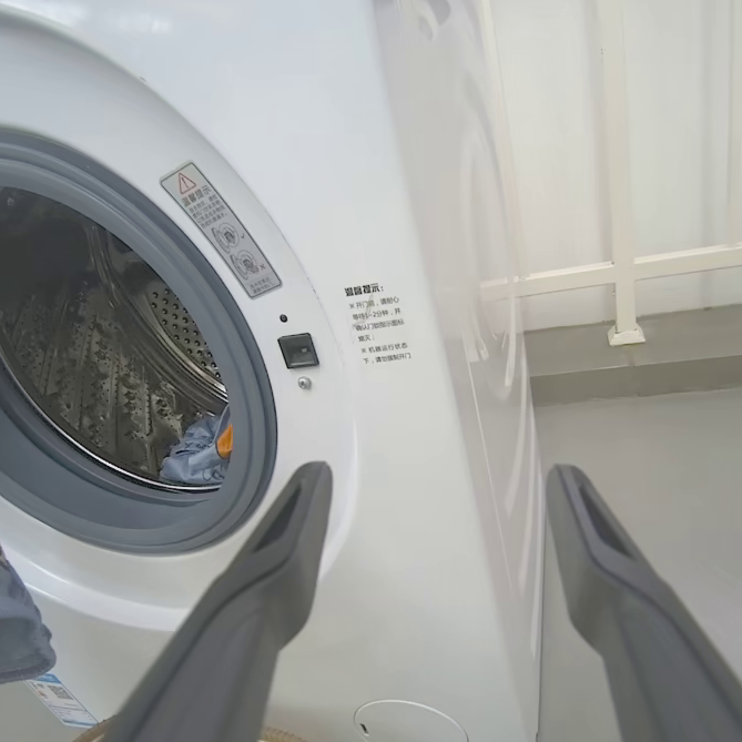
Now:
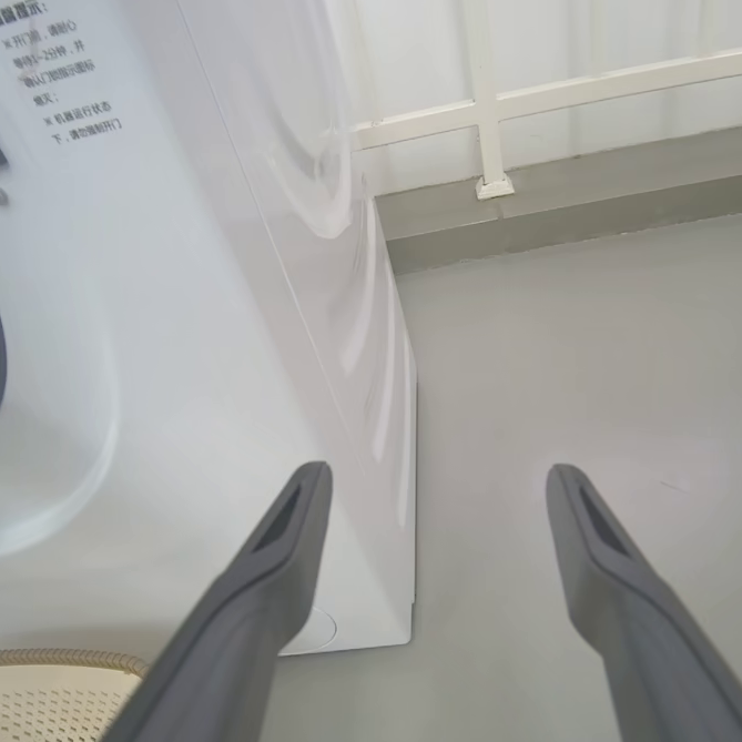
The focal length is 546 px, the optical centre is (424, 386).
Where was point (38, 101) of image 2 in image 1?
[360, 338]
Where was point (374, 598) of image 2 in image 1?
[511, 721]
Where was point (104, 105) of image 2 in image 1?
[403, 345]
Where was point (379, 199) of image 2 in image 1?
[517, 336]
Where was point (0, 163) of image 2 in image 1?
[314, 364]
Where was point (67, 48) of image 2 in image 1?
[389, 311]
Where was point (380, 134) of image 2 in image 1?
[526, 286]
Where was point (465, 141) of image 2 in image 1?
[600, 292]
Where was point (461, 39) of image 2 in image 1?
[605, 212]
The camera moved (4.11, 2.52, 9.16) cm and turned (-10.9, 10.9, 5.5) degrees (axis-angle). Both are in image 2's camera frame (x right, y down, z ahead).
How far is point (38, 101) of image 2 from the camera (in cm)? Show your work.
Same point in image 1: (360, 338)
Lens distortion: too large to triangulate
Depth by eye ≈ 18.6 cm
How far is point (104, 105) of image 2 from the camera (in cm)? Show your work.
Same point in image 1: (403, 345)
Lens distortion: small
With the camera's turn undone = (403, 345) rotated by (10.9, -10.9, -5.5) degrees = (285, 243)
Disparity in x = 285 − 104 = 181 px
Pixels from centre = 285 − 424 = -139 px
Depth = (focal length × move right − pixels from centre × move ahead) / disparity = (546 × 4.11 − (-139) × 9.16) / 181 = (2244.06 − (-1273.24)) / 181 = 3517.3 / 181 = 19.4 cm
